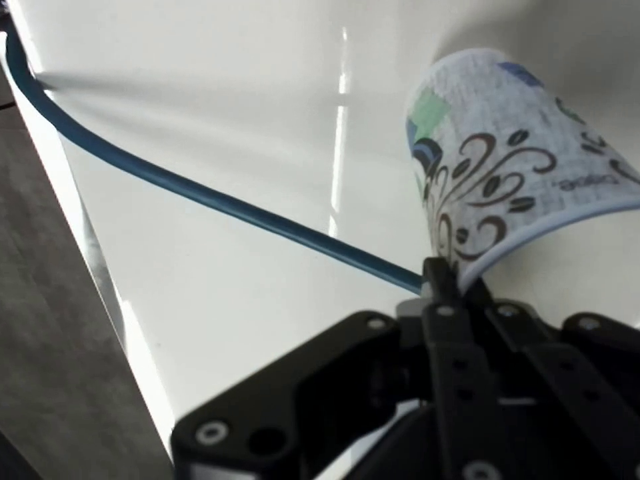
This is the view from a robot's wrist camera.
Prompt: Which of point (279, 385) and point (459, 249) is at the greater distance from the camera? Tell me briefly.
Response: Comparing point (279, 385) with point (459, 249), the object at greater depth is point (459, 249).

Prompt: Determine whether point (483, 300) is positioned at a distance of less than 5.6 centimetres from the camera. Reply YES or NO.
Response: NO.

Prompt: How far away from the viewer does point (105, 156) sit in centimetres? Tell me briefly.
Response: From the viewpoint of this photo, point (105, 156) is 22.5 centimetres away.

